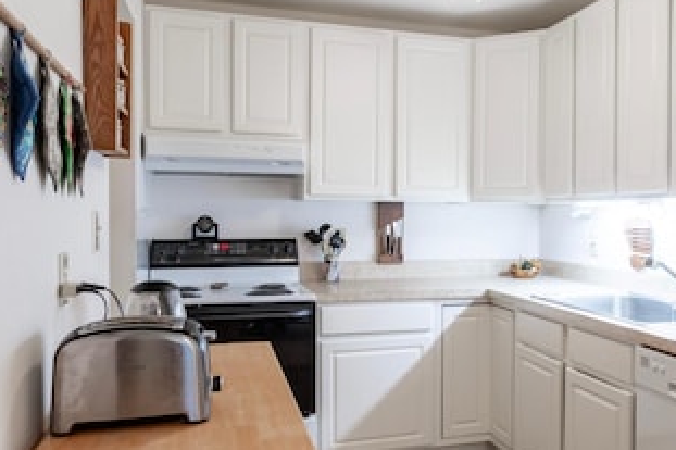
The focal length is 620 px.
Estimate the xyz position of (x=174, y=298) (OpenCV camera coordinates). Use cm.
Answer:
(-50, 24, 209)

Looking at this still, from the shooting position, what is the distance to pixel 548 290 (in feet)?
9.95

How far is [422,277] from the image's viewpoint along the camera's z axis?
3.68 m

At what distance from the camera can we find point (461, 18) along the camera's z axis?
3588 millimetres

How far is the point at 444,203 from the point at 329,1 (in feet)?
4.19

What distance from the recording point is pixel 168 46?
315cm

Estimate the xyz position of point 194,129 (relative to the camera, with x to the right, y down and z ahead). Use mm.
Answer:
(-673, -466, 3181)

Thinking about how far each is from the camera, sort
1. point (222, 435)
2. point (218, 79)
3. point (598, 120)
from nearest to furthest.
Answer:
point (222, 435) → point (598, 120) → point (218, 79)

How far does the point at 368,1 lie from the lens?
132 inches

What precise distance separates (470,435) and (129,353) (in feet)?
7.41

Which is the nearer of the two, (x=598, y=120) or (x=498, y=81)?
(x=598, y=120)

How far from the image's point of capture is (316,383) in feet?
9.90

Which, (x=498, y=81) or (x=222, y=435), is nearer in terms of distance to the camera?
(x=222, y=435)

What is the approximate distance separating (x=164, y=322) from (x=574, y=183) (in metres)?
2.15

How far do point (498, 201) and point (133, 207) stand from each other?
185 centimetres

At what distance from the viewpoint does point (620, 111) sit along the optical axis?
250 cm

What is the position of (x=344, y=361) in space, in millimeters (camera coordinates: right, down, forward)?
(50, 662, 3036)

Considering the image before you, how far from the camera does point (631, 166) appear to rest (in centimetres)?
242

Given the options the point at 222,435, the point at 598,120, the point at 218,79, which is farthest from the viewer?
the point at 218,79

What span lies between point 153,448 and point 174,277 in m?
2.15

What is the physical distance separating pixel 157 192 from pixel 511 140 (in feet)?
6.29

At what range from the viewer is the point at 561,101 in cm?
303
